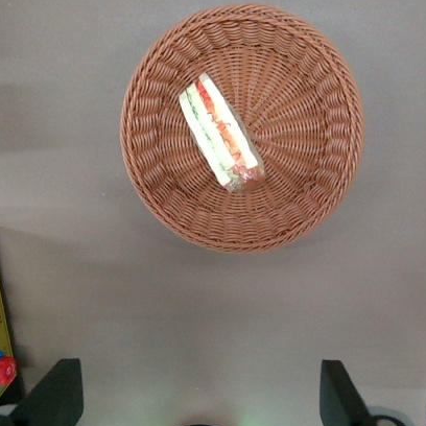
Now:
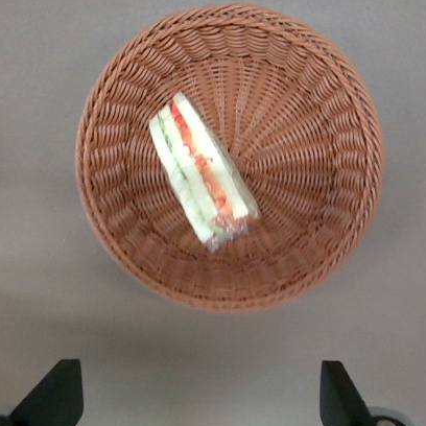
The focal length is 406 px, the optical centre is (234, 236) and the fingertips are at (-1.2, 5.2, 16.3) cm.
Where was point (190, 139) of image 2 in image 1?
[213, 109]
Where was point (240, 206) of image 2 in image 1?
[252, 159]
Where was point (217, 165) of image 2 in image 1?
[234, 128]
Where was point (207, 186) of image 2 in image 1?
[226, 144]
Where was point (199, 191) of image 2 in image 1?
[220, 148]
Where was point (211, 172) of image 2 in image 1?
[229, 134]
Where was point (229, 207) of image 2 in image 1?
[243, 160]
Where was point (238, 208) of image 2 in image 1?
[250, 161]
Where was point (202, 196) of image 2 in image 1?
[222, 151]
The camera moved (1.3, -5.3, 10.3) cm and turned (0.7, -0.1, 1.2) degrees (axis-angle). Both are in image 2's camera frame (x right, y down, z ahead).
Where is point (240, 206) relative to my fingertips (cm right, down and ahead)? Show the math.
Match in image 1: (252, 159)
Lens distortion: small
Without the rotation = (252, 159) rotated by (-0.7, 0.1, -1.2) degrees = (251, 164)
Shift in y = 164 - 206 = -42 px
Pixels from centre = 164 - 236 = -72 px
Depth = (focal length · move down - pixels from centre · move ahead) / shift = (406 · (-5.3) - (-72) · 10.3) / (-42) = (-2151.8 - (-741.6)) / (-42) = -1410.2 / (-42) = 33.6 cm
Right of the camera = (x - centre x) · depth / focal length = (240 - 234) · 33.6 / 406 = 0.5 cm
Down from the camera = (y - centre y) · depth / focal length = (206 - 236) · 33.6 / 406 = -2.5 cm
From the fingertips = (right, down, depth) - fingertips = (0.5, -2.5, 33.6) - (-1.2, 5.2, 16.3) = (1.7, -7.7, 17.3) cm
Between the fingers? no
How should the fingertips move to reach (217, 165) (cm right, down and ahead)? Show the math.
Match in image 1: (234, 128)
Lens distortion: small
Without the rotation = (234, 128) rotated by (-0.7, 0.1, -1.2) degrees = (233, 133)
Shift in y = 133 - 165 = -32 px
Pixels from centre = 133 - 236 = -103 px
Depth = (focal length · move down - pixels from centre · move ahead) / shift = (406 · (-5.3) - (-103) · 10.3) / (-32) = (-2151.8 - (-1060.9)) / (-32) = -1090.9 / (-32) = 34.1 cm
Right of the camera = (x - centre x) · depth / focal length = (217 - 234) · 34.1 / 406 = -1.4 cm
Down from the camera = (y - centre y) · depth / focal length = (165 - 236) · 34.1 / 406 = -6.0 cm
From the fingertips = (right, down, depth) - fingertips = (-1.4, -6.0, 34.1) - (-1.2, 5.2, 16.3) = (-0.2, -11.2, 17.8) cm
Between the fingers? no
